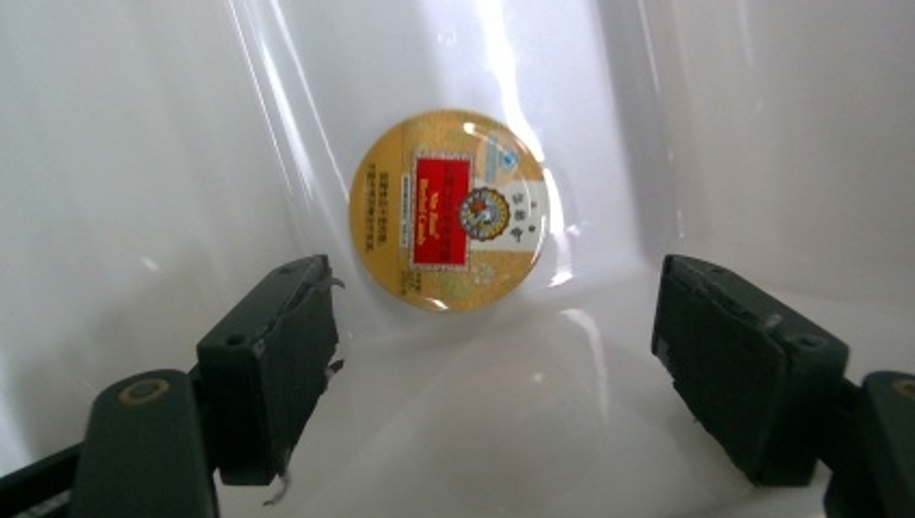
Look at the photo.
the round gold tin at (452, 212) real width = 7 cm.
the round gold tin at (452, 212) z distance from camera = 16 cm.
